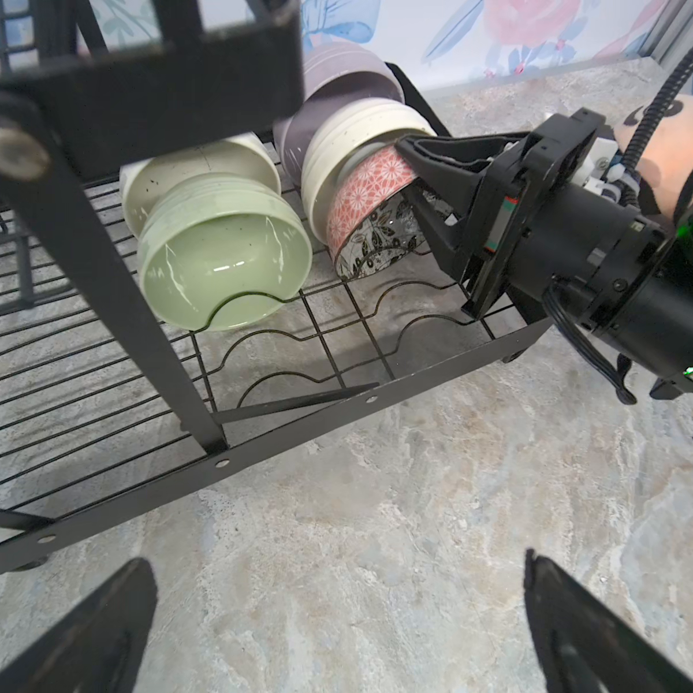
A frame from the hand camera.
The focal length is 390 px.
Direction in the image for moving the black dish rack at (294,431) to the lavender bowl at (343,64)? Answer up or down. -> Up
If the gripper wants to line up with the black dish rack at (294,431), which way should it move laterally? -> Left
